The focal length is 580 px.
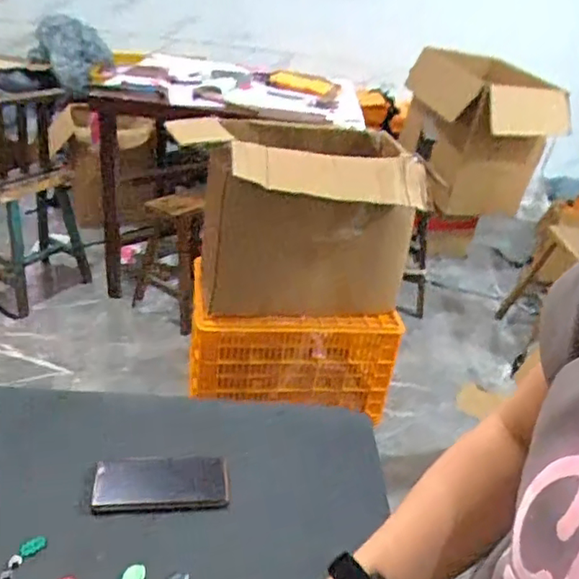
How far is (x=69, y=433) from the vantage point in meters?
0.741

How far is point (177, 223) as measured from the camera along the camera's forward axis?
7.579ft

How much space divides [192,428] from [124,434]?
0.287ft

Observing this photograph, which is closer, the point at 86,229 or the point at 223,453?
the point at 223,453

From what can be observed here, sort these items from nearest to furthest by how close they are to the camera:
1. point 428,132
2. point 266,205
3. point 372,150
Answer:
point 266,205 → point 372,150 → point 428,132

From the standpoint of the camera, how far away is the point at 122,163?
2.491m

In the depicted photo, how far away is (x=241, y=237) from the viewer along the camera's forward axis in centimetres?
149.4

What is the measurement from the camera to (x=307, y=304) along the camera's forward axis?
1.677 m

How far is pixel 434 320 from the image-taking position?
8.344ft

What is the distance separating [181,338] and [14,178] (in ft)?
2.717

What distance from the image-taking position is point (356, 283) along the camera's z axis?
1730mm

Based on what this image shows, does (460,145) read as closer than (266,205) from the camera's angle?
No

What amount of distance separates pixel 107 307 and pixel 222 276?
90.4cm

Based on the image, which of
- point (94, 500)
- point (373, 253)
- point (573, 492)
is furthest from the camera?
point (373, 253)

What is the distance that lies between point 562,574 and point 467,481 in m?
0.209

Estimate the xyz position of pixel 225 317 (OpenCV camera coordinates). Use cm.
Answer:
(-18.3, 8.1, 163.6)

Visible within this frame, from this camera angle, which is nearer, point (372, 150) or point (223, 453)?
point (223, 453)

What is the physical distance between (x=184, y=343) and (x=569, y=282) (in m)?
1.949

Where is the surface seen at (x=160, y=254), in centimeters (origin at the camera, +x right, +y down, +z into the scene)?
(-54.8, -14.9, 245.1)

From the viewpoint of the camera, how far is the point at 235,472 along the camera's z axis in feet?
2.346

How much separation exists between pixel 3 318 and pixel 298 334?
1.204 metres

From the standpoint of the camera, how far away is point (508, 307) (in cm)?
272.5

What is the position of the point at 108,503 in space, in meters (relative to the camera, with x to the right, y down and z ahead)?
(-0.215, 0.253, 0.681)
